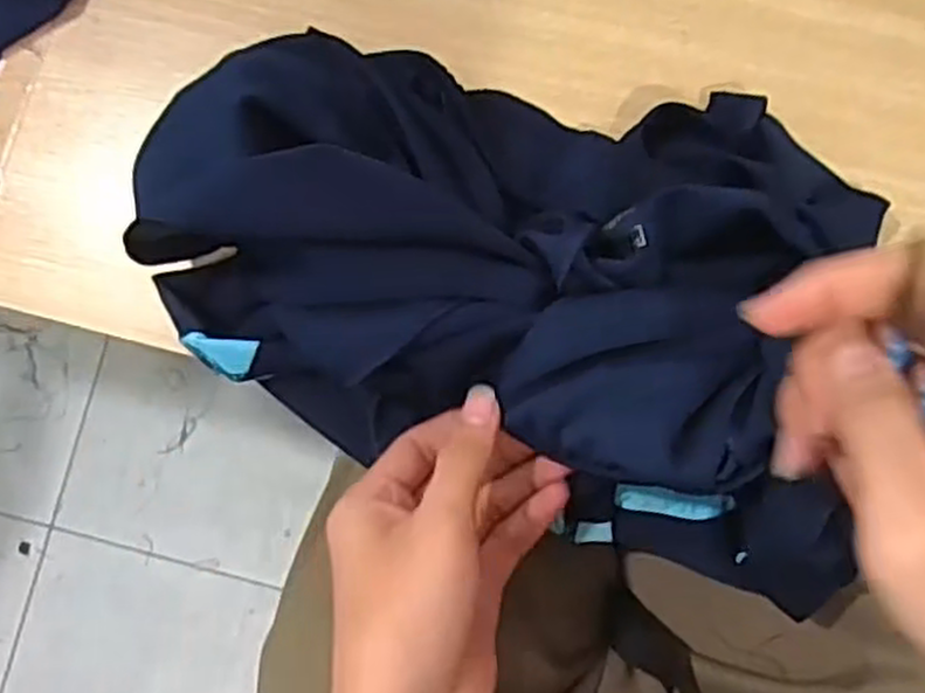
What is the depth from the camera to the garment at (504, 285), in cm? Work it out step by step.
Edges: (124, 231), (840, 494)
Physical span across the line of sight ≈ 34.4 cm
Span in pixels = √((840 - 124)² + (494 - 231)²) = 763 px
Focal length ≈ 880 px
Distance from the camera = focal length × physical span / span in pixels = 880 × 34.4 / 763 = 39.7 cm
